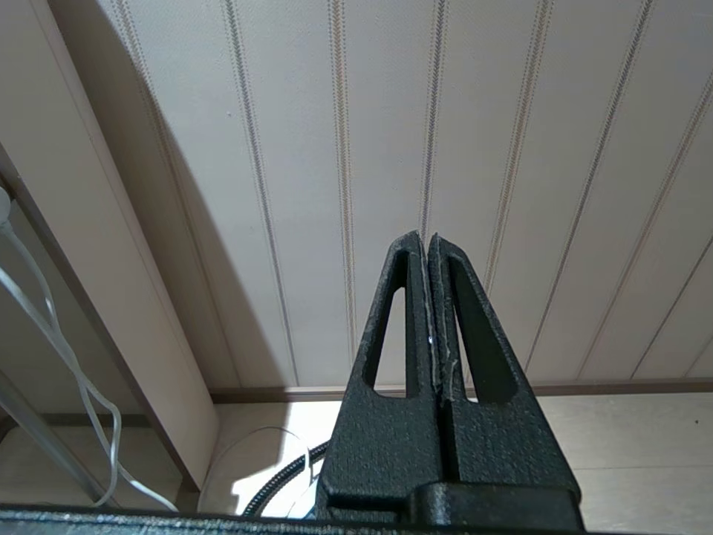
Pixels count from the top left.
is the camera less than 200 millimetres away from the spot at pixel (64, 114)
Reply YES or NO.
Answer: NO.
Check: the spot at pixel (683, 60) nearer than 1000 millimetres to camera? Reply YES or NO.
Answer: YES.
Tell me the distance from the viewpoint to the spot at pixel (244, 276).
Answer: I'd say 788 millimetres.
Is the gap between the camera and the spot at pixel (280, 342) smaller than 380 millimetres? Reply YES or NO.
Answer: NO.
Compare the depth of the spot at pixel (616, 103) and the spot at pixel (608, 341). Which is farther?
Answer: The spot at pixel (608, 341), it's more distant.
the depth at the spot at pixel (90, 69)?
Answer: Around 565 millimetres.
